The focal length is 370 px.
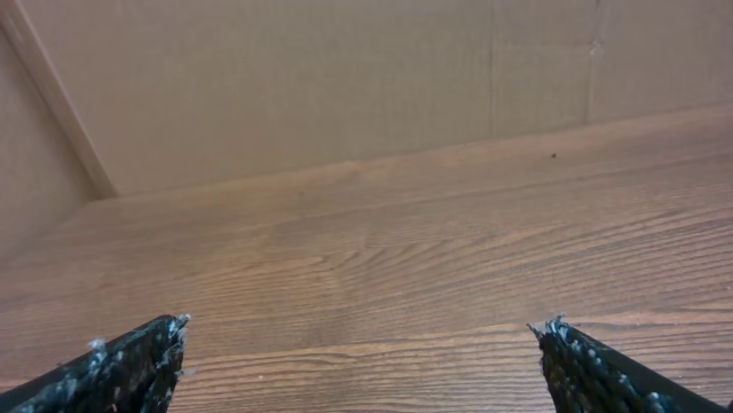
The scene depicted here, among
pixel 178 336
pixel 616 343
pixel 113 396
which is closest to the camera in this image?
pixel 113 396

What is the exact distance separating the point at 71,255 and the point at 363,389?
0.483 m

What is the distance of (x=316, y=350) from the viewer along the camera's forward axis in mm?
301

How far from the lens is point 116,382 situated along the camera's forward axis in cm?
7.1

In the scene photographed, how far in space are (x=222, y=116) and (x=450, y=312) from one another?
481 mm

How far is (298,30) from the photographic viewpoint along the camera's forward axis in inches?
20.98

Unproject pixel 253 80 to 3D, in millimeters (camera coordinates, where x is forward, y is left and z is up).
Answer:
(570, 176, 194)

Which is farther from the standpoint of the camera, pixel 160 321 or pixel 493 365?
pixel 493 365

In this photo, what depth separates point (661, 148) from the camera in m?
0.470

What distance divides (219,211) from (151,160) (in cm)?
20.6

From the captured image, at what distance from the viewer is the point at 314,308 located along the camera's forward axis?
1.123 ft

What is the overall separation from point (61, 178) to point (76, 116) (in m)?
0.121

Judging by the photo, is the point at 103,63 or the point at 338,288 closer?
the point at 338,288

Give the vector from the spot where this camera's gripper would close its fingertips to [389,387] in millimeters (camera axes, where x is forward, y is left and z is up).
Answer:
(167, -16, -93)

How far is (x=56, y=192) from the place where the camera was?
0.635 meters

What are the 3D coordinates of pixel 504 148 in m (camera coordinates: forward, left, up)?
(0.553, -0.203, 0.088)

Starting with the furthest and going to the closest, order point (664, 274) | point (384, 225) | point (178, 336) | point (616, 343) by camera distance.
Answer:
point (384, 225) > point (664, 274) > point (616, 343) > point (178, 336)

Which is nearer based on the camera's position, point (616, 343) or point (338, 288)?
point (616, 343)

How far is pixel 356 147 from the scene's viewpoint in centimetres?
61.8

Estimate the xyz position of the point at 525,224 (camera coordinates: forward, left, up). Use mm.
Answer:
(392, -166, -18)

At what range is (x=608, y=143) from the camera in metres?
0.508

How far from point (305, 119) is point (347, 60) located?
0.377 ft

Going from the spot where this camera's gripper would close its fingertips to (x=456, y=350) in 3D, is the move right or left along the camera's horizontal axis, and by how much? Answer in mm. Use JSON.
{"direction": "right", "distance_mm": 67}

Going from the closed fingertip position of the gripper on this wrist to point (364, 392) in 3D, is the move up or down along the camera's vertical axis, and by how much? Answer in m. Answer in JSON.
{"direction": "down", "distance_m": 0.097}

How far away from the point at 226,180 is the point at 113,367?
61.3cm

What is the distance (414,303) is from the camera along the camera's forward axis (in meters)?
0.325

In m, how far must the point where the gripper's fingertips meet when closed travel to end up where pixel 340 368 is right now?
0.208
